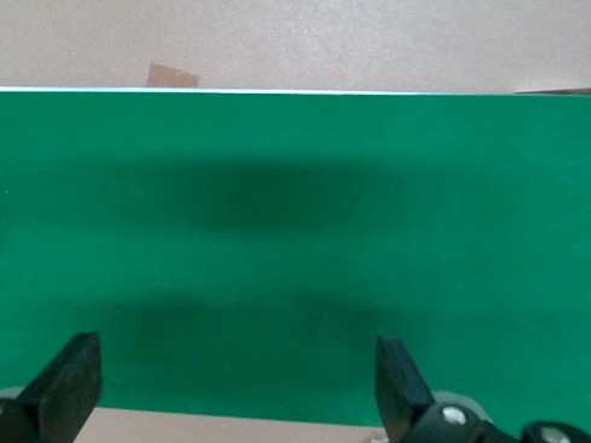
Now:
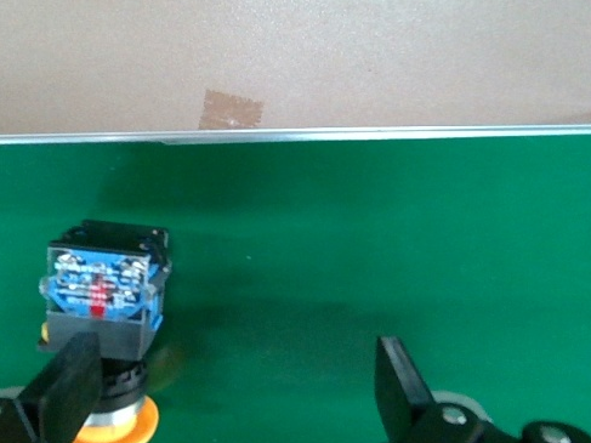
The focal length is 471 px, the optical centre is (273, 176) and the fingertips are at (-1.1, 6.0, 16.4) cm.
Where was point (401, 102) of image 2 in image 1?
[322, 79]
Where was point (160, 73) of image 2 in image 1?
[111, 46]
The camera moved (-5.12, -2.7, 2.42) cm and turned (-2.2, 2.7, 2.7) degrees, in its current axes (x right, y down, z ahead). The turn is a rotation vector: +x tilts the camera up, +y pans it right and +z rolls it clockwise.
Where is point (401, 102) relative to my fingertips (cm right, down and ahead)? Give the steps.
Same point in image 1: (322, 79)
Lens distortion: small
Corrected for the turn = (322, 79) rotated by (2.2, -2.7, -2.7) degrees = (295, 59)
Parallax in x = 295 − 401 = -106 px
Pixels from centre = 295 − 273 = 22 px
Depth = (focal length × move right − pixels from centre × move ahead) / parallax = (471 × (-5.12) − 22 × 2.42) / (-106) = (-2411.52 − 53.24) / (-106) = -2464.76 / (-106) = 23.3 cm
Right of the camera = (x − centre x) × depth / focal length = (401 − 273) × 23.3 / 471 = 6.3 cm
Down from the camera = (y − centre y) × depth / focal length = (102 − 176) × 23.3 / 471 = -3.7 cm
Offset = (right, down, depth) − fingertips = (6.3, -3.7, 23.3) − (-1.1, 6.0, 16.4) = (7.4, -9.7, 6.9) cm
Is that point where the fingertips would close? no
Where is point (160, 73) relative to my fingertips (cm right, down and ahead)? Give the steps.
Same point in image 1: (111, 46)
Lens distortion: small
Corrected for the turn = (111, 46) rotated by (2.2, -2.7, -2.7) degrees = (77, 32)
Parallax in x = 77 − 160 = -83 px
Pixels from centre = 77 − 273 = -196 px
Depth = (focal length × move right − pixels from centre × move ahead) / parallax = (471 × (-5.12) − (-196) × 2.42) / (-83) = (-2411.52 − (-474.32)) / (-83) = -1937.2 / (-83) = 23.3 cm
Right of the camera = (x − centre x) × depth / focal length = (160 − 273) × 23.3 / 471 = -5.6 cm
Down from the camera = (y − centre y) × depth / focal length = (73 − 176) × 23.3 / 471 = -5.1 cm
Offset = (right, down, depth) − fingertips = (-5.6, -5.1, 23.3) − (-1.1, 6.0, 16.4) = (-4.5, -11.1, 6.9) cm
Is that point where the fingertips would close? no
